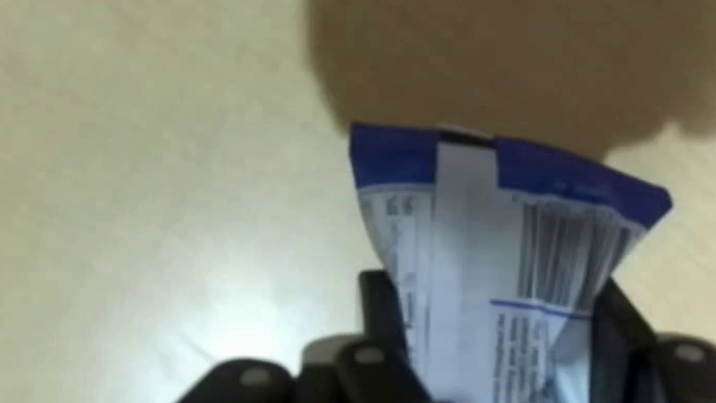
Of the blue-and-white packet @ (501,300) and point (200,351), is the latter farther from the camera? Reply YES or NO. YES
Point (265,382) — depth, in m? roughly 0.116 m
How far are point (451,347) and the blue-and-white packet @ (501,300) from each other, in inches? roughly 0.6 in
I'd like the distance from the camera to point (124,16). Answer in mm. roughly 212 mm
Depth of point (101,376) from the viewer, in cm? roughly 23.3 cm
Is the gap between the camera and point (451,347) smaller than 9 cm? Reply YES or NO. NO
